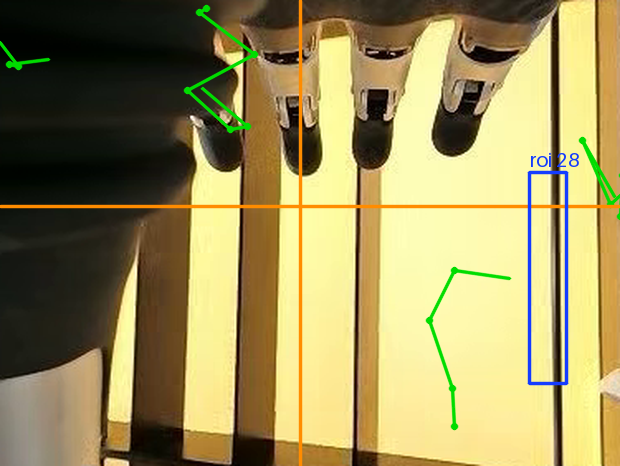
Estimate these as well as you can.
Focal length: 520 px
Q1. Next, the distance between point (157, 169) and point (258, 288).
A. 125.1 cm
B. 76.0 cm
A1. B

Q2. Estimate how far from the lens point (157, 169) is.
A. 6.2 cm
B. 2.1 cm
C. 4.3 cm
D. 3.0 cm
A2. A

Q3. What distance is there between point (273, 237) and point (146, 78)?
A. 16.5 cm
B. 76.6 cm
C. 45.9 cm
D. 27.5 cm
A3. B

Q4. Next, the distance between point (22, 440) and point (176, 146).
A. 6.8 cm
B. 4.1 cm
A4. B

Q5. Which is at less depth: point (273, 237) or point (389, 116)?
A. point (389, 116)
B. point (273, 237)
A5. A

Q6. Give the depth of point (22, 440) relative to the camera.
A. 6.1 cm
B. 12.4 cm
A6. A

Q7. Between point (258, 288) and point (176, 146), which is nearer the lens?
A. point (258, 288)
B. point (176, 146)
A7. B

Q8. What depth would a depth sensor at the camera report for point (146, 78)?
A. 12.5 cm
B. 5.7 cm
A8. B

